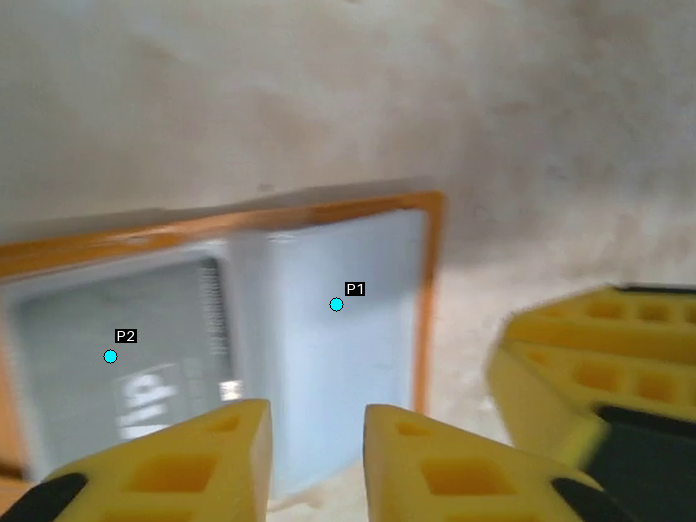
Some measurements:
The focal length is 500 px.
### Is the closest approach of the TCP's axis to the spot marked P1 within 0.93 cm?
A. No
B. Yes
A

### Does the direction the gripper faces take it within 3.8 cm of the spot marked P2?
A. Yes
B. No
B

